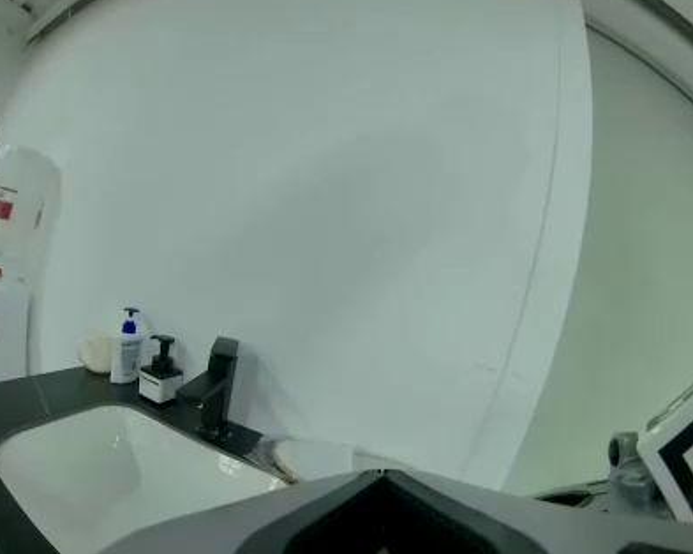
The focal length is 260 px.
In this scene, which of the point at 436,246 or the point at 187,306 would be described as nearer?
the point at 436,246

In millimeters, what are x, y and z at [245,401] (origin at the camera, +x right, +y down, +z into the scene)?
(-218, 250, 505)

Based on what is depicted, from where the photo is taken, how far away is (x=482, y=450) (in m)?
0.415

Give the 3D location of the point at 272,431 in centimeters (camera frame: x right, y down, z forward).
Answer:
(-16.4, 31.1, 48.7)

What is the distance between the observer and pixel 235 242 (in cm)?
56.0

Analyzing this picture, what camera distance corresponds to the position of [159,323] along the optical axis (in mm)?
565

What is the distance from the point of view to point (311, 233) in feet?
1.757

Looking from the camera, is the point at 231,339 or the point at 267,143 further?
the point at 267,143

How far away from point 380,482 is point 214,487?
0.486m

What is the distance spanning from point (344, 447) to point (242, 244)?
1.512ft

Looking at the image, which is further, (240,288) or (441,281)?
(240,288)

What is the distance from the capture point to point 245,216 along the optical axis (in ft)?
1.855

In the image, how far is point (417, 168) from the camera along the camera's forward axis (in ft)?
1.724

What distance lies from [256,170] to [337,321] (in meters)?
0.374

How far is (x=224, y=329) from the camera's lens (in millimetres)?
536

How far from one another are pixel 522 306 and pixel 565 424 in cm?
31.3

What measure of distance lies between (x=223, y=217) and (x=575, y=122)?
851 mm

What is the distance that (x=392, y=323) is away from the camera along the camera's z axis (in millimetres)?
484

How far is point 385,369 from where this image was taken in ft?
1.551

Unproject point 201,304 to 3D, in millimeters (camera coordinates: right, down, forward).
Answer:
(-313, 48, 552)

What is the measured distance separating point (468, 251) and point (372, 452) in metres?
0.443
